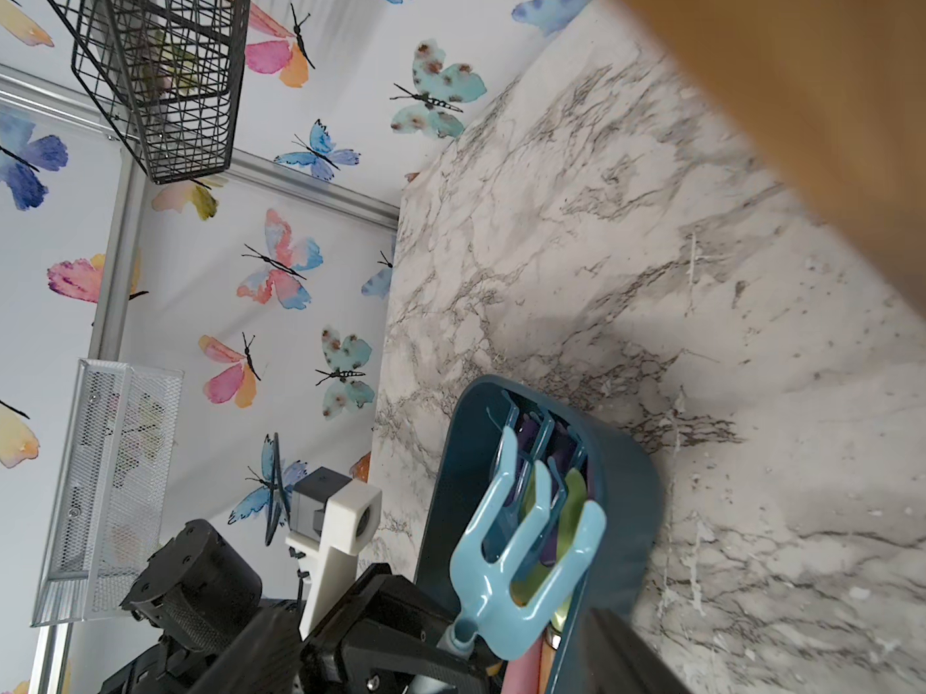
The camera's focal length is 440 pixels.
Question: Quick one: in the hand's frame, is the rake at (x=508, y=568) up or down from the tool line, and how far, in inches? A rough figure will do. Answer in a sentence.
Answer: The TCP, moving up or down in the gripper's frame to center on the rake at (x=508, y=568), needs to go 4in down.

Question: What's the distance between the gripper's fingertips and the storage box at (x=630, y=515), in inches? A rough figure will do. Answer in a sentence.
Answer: The straight-line distance between the gripper tips and the storage box at (x=630, y=515) is 7in.

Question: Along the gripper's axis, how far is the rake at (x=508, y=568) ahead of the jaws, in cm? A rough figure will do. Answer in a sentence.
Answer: The remaining forward travel before the fingers are even with the rake at (x=508, y=568) is 10cm.

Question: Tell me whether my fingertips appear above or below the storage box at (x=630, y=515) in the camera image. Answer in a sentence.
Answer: The fingertips appear below the storage box at (x=630, y=515) in the camera image.

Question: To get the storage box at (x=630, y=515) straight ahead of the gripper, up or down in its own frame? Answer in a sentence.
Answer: To aim directly at the storage box at (x=630, y=515), the end effector must shift, in its own frame, down.

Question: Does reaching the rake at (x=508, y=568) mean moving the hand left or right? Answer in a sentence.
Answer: In the photo, the rake at (x=508, y=568) is found to the right of the gripper.

